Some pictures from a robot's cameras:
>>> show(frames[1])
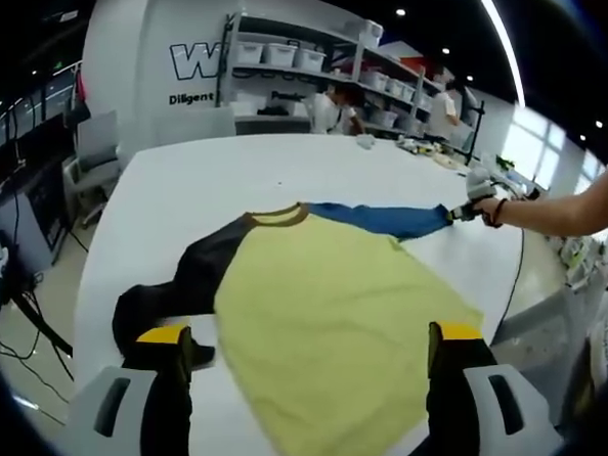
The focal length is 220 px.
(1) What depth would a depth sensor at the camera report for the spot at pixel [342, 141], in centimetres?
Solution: 113.5
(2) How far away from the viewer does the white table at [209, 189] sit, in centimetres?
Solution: 49.5
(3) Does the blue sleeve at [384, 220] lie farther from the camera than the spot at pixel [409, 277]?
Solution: Yes
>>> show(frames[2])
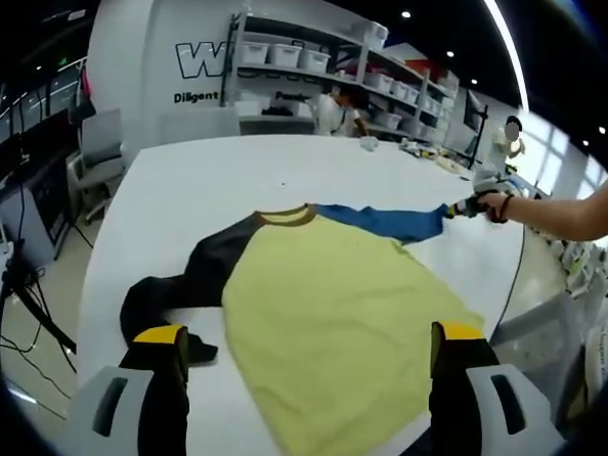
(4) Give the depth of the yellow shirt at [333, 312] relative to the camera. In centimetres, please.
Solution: 27.3
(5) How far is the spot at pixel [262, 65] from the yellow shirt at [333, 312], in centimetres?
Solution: 214.1
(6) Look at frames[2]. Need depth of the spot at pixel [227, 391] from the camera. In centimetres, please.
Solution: 16.9
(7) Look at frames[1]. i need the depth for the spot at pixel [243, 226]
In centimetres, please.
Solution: 38.3
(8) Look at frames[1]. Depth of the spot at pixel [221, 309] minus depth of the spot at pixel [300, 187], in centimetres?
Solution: -31.2
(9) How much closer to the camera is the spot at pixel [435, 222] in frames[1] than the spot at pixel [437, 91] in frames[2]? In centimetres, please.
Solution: 271.7
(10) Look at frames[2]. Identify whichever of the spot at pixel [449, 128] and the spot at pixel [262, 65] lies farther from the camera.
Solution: spot at pixel [449, 128]
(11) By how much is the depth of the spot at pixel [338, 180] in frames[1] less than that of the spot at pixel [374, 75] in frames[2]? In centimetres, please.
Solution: 178.9
